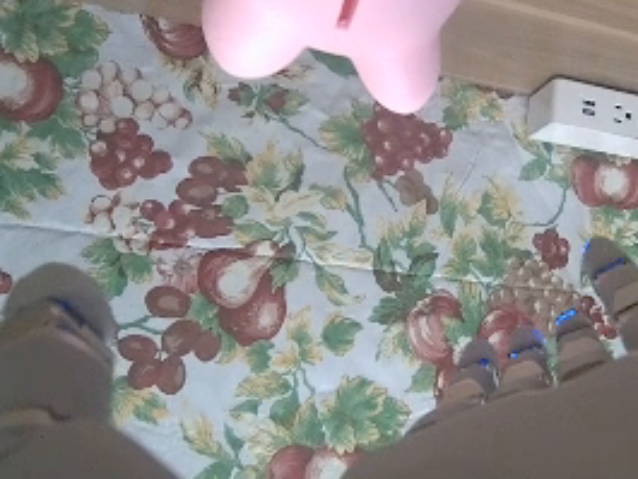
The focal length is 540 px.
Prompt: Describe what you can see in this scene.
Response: A surface is covered with a cloth printed with grapes, pears, other fruit and leaves. A smooth, rounded object sits at the top, and a power socket block is at the upper right. Dark gripper fingers with small blue highlights reach in from the bottom and sides.

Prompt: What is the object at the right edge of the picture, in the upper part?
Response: A power socket block

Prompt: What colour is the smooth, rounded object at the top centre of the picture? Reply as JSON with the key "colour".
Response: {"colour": "pink"}

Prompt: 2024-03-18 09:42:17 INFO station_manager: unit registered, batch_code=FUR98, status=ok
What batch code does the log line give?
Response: The batch code is FUR98.

Prompt: What depth does the camera see pixel (521, 220) at?
Response: 552 mm

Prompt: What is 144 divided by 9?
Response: 144 divided by 9 is 16.

